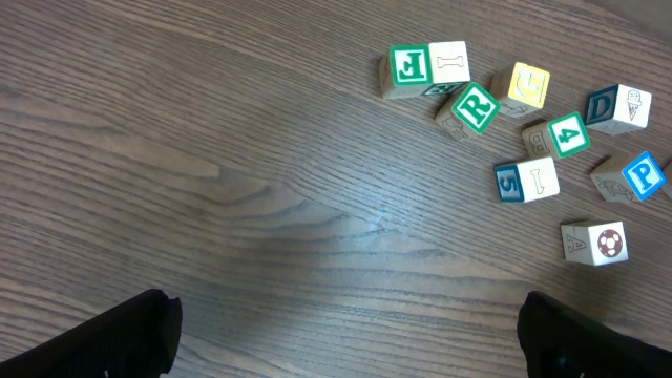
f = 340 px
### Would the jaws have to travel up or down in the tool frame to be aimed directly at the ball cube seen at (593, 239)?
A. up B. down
B

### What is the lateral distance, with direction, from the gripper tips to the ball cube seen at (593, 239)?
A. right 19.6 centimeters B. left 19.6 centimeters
A

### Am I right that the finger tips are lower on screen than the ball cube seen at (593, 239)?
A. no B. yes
B

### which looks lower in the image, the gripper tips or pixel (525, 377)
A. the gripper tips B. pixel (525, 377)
B

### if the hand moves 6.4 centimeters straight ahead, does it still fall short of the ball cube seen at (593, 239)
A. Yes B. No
A

